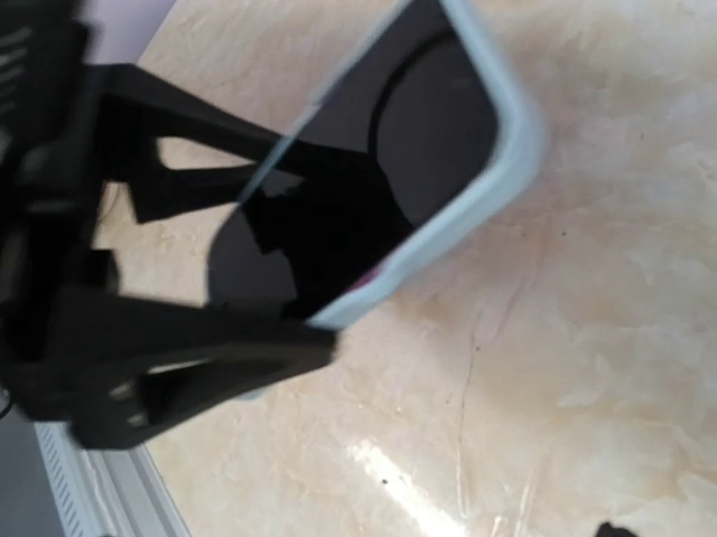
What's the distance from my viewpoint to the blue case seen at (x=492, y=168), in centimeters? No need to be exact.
12

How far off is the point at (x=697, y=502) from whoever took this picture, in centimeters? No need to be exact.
17

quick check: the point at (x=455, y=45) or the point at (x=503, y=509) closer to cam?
point at (x=455, y=45)

